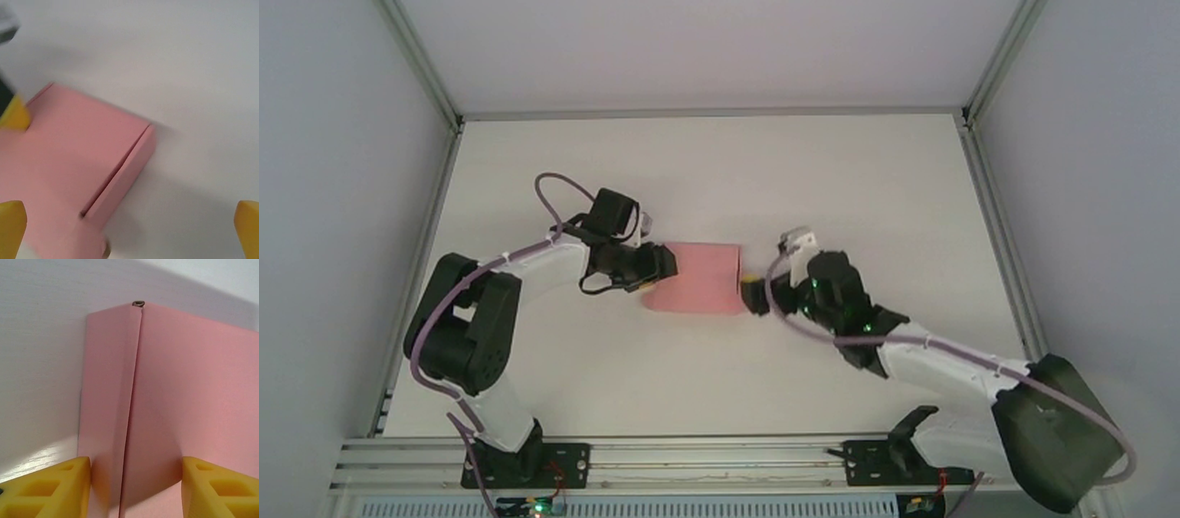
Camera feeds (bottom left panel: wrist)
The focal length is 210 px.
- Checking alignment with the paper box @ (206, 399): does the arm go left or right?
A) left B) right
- B) right
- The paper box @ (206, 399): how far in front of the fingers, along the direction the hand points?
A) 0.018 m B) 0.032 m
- A) 0.018 m
